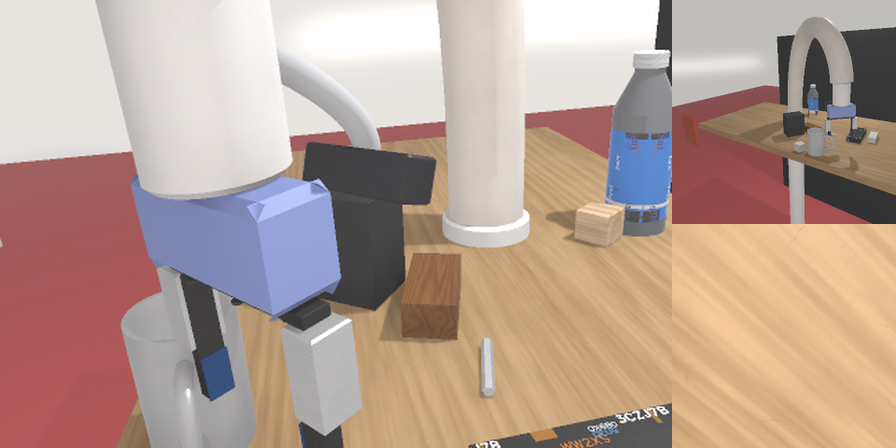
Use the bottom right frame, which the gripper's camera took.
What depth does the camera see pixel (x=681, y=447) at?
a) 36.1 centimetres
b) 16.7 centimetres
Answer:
b)
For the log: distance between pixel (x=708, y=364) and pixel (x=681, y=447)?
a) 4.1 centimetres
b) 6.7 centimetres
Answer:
a)
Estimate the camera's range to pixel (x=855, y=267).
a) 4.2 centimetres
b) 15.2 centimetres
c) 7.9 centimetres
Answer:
b)
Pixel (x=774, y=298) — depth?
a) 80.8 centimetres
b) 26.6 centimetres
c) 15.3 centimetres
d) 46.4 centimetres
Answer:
c)
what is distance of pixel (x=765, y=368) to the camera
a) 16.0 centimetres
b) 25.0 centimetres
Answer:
a)
